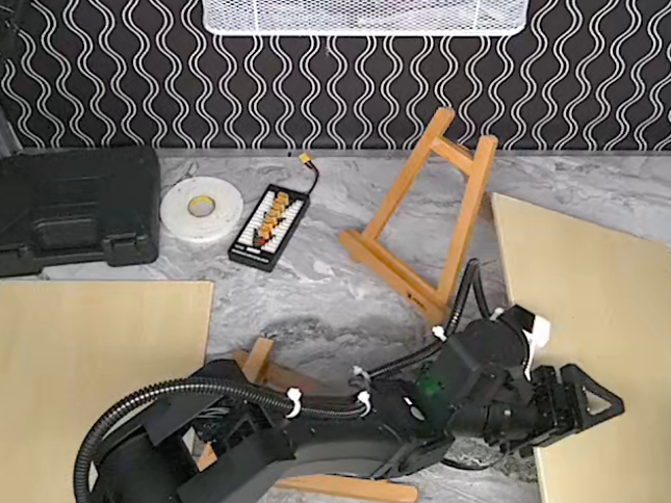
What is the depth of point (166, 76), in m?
1.176
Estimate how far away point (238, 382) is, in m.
0.547
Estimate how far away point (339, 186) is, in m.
1.189
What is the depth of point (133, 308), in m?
1.046
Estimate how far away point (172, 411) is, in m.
0.536
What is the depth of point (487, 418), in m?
0.750
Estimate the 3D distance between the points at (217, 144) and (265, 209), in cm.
18.8
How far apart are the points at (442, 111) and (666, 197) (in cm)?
45.9
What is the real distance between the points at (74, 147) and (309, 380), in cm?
58.6
